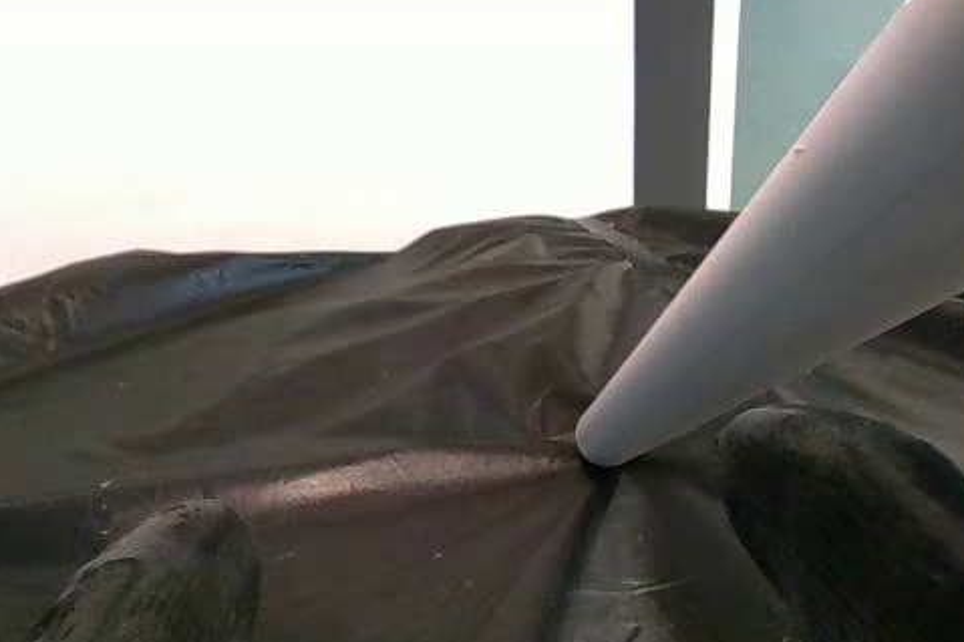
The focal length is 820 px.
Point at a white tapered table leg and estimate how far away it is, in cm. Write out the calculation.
Pixel: (816, 218)
Endpoints: (783, 159), (958, 295)
Size in the image = sqrt((958 - 783)**2 + (295 - 159)**2) = 222 px
Real size ~ 2.9 cm
Depth = focal length * real size / size in the image = 820 * 2.9 / 222 = 10.7 cm
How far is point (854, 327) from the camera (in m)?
0.111
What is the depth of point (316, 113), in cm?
55.6
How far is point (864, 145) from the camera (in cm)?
10.3
